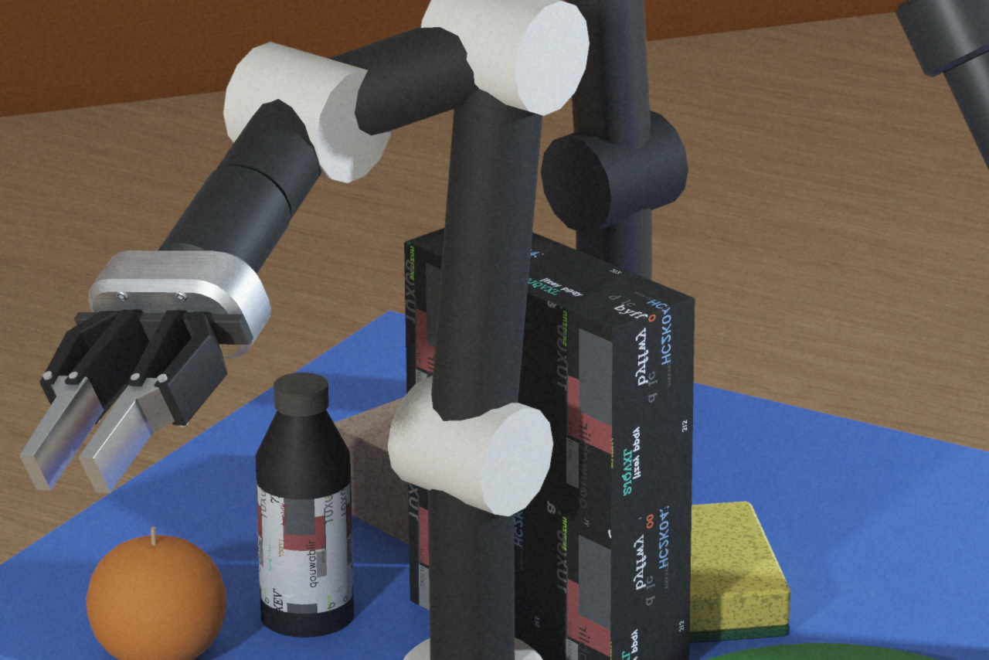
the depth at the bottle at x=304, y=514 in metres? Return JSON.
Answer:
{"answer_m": 2.22}
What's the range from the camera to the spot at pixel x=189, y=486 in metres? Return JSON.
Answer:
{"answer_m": 2.42}
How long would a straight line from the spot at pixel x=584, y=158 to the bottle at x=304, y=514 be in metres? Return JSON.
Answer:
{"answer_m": 0.33}
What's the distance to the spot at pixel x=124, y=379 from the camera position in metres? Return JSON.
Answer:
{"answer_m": 1.92}
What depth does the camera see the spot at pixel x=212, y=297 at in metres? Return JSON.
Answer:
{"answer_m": 1.90}
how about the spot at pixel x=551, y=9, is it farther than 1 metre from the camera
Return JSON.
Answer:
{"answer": true}
